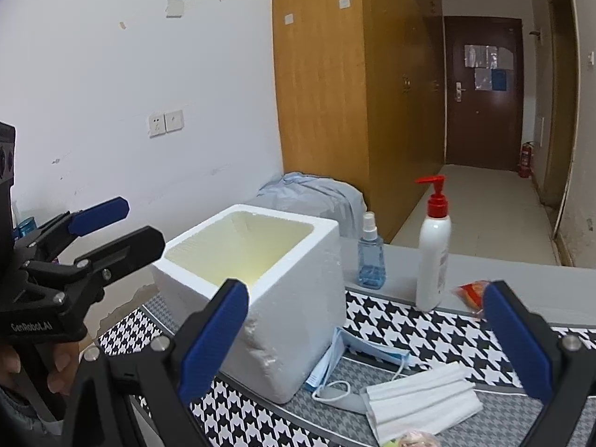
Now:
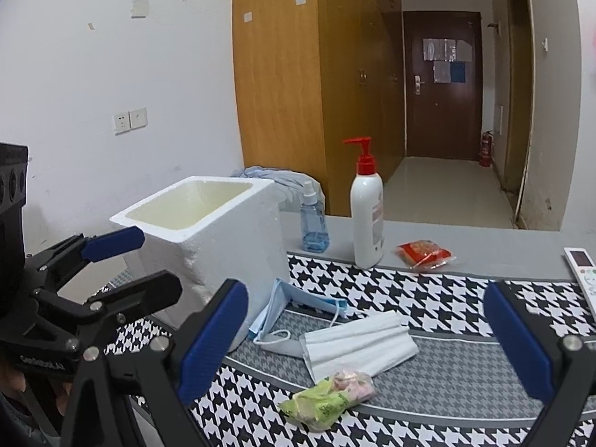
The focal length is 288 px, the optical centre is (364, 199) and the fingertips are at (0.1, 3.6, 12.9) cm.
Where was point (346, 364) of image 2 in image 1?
[411, 424]
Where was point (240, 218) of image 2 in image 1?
[304, 272]
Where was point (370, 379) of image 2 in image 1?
[435, 439]
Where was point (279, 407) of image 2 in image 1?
out of view
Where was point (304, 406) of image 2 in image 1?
out of view
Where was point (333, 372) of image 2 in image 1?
[398, 433]
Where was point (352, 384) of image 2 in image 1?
out of view
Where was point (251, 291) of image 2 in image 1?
[308, 341]
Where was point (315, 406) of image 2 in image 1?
out of view
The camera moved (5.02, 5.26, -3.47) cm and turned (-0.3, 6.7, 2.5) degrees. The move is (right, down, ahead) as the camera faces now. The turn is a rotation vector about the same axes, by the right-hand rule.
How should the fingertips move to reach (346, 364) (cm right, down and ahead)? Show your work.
Match in image 1: (411, 424)
Lens distortion: too large to triangulate
Depth by eye ≈ 26.2 cm
Right of the camera ≈ -1.9 cm
Down from the camera ≈ 17.1 cm
Offset = (right, down, depth) − fingertips = (-1.9, 17.1, 26.2) − (0.1, 3.6, 12.9) = (-2.0, 13.5, 13.3) cm
Between the fingers? no
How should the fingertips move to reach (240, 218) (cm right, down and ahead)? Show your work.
Match in image 1: (304, 272)
Lens distortion: small
With the camera's turn undone = (304, 272) rotated by (0.3, -6.7, -2.5) degrees = (271, 276)
Disparity in y = 276 − 218 = 58 px
Pixels from centre = 276 − 199 = 77 px
Depth = (focal length × move down − pixels from centre × move ahead) ÷ disparity = (288 × 5.26 − 77 × (-3.47)) ÷ 58 = (1514.88 − (-267.19)) ÷ 58 = 1782.07 ÷ 58 = 30.7 cm
Right of the camera ≈ -14.2 cm
Down from the camera ≈ 2.2 cm
Offset = (right, down, depth) − fingertips = (-14.2, 2.2, 30.7) − (0.1, 3.6, 12.9) = (-14.3, -1.4, 17.8) cm
Between the fingers? no
